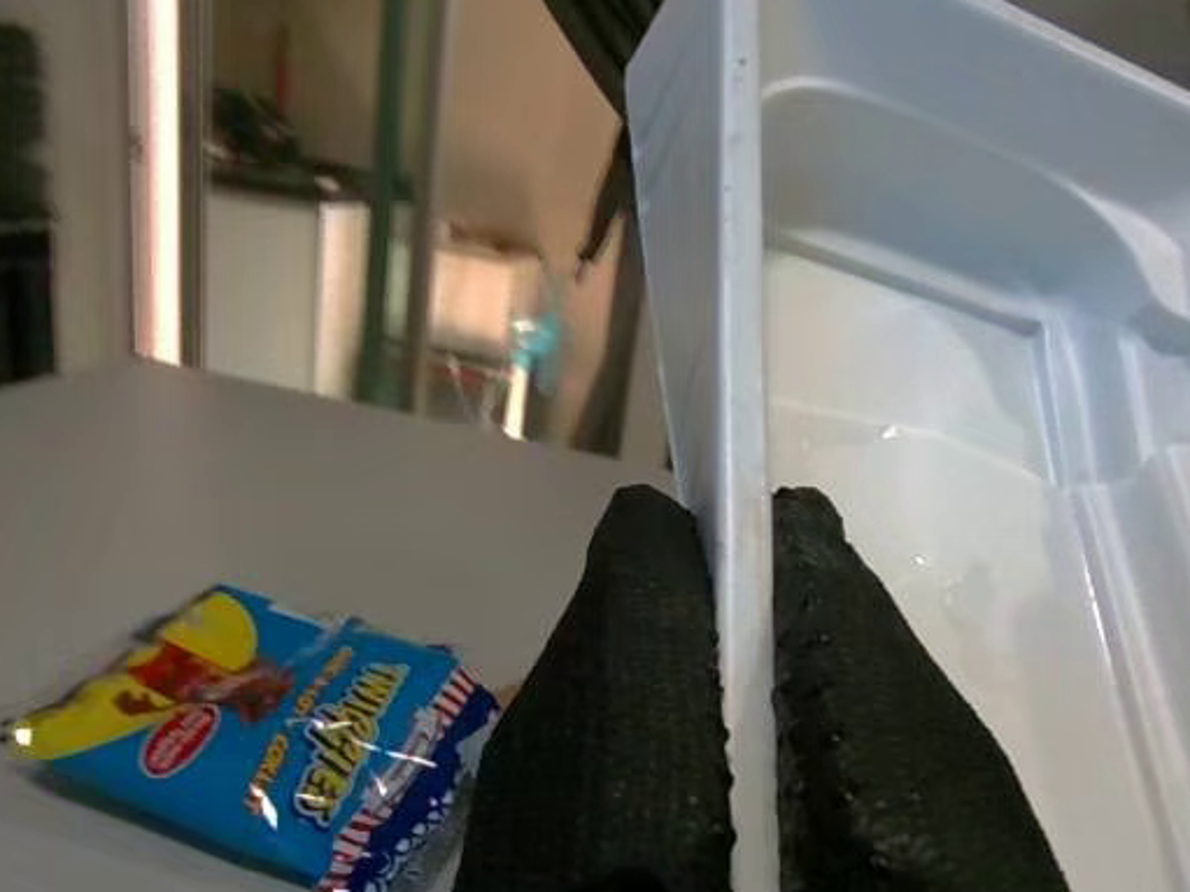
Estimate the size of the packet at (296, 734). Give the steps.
Actual span ≈ 12.9 cm
Edges: (125, 654), (452, 807)
Span in pixels = sqrt((452 - 125)^2 + (807 - 654)^2) = 361 px
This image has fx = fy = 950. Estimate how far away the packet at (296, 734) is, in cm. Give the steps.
Distance = focal length * actual span / span in pixels = 950 * 12.9 / 361 = 33.9 cm
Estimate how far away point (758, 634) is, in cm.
7.1
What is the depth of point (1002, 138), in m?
0.143
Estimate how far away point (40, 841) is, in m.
0.291
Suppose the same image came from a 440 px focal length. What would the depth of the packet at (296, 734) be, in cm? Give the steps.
Distance = focal length * actual span / span in pixels = 440 * 12.9 / 361 = 15.7 cm
